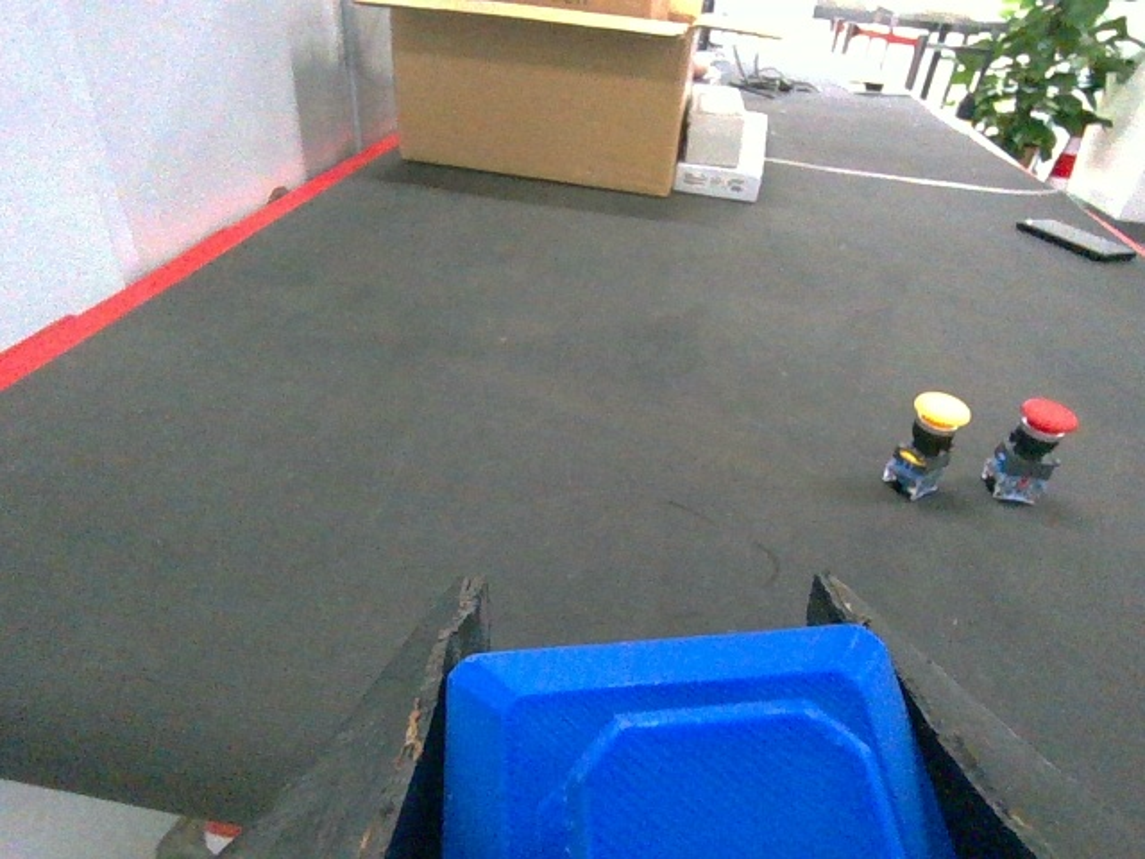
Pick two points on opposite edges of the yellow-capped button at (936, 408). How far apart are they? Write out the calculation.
Real size ≈ 3.7 cm
Edge pixels: (917, 399), (965, 423)
Size in the image = √((965 - 917)² + (423 - 399)²) = 54 px
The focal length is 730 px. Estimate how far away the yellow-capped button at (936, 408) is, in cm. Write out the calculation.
Distance = focal length · real size / size in the image = 730 · 3.7 / 54 = 50.0 cm
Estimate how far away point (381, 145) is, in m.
1.292
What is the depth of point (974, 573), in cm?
50.7
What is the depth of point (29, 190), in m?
0.649
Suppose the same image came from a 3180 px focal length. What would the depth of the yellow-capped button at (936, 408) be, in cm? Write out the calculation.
Distance = focal length · real size / size in the image = 3180 · 3.7 / 54 = 217.9 cm
